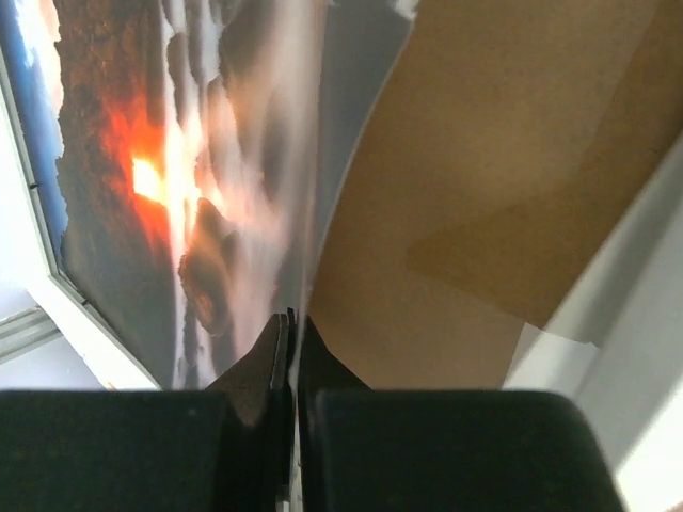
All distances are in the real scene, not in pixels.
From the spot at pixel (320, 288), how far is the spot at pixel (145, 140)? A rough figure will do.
The distance from the spot at pixel (320, 288) to the spot at pixel (145, 140) is 13 cm.
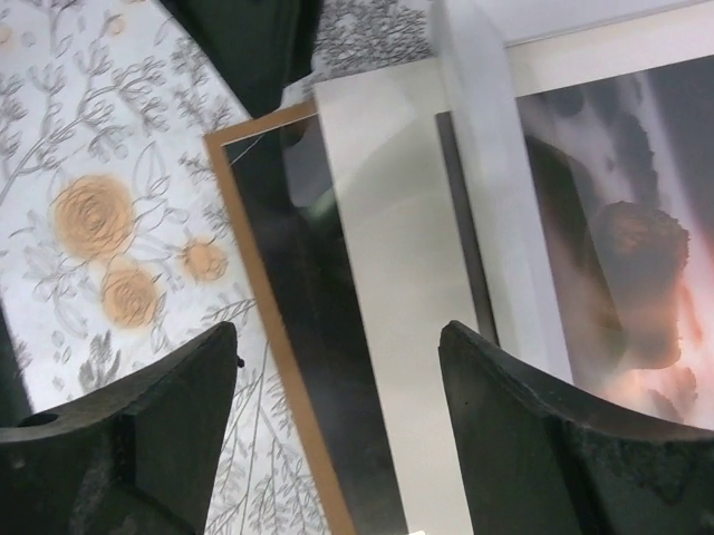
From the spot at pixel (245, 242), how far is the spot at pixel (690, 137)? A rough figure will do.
The distance from the spot at pixel (245, 242) to the spot at pixel (690, 137) is 21 cm.
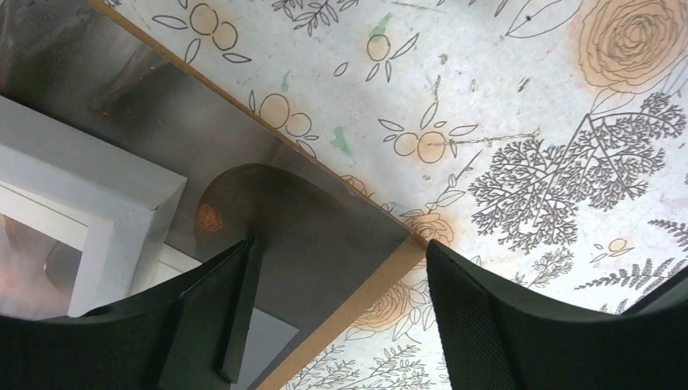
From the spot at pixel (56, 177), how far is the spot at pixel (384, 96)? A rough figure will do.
The distance from the spot at pixel (56, 177) to the spot at pixel (384, 96) is 11 cm.
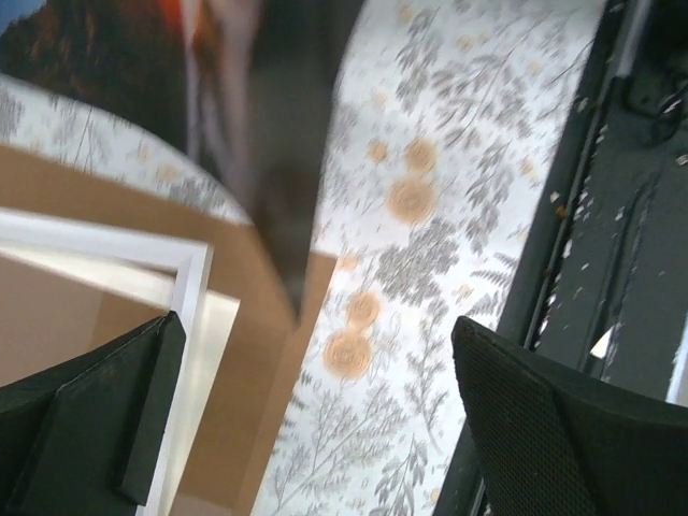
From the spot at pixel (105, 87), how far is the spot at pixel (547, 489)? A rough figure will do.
The distance from the spot at pixel (105, 87) to the spot at pixel (547, 489) is 44 cm.
